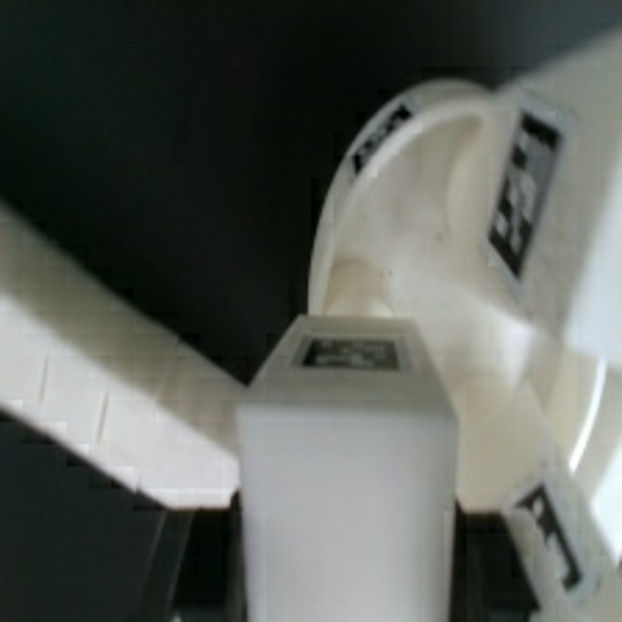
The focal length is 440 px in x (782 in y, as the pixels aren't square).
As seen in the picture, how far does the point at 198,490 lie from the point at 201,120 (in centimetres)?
7.6

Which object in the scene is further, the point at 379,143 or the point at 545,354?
the point at 545,354

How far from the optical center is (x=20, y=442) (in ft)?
0.611

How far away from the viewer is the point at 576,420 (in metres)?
0.171

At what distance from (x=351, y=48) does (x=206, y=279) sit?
0.074 metres

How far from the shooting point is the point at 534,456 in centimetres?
14.7

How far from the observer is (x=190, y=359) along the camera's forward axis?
6.90 inches

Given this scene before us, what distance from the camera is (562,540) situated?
5.11 inches

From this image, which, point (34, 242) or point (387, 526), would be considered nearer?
point (387, 526)

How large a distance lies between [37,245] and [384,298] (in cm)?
13.2

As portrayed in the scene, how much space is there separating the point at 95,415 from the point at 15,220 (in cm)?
5.7

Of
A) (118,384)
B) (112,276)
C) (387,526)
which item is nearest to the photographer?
(387,526)

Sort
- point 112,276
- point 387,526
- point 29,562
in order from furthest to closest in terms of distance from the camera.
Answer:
point 29,562 > point 112,276 > point 387,526

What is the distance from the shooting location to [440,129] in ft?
0.519

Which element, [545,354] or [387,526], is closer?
[387,526]

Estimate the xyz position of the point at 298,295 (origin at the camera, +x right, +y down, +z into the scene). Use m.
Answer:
(-0.007, -0.002, 0.176)

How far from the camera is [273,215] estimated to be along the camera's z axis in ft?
0.555

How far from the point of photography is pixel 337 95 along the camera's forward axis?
160 millimetres

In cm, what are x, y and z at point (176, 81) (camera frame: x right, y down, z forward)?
(-5.0, -4.5, 15.8)

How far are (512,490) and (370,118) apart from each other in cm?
8.7

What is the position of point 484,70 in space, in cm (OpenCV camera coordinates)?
(6.1, -4.8, 16.0)

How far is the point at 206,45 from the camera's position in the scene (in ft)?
0.510
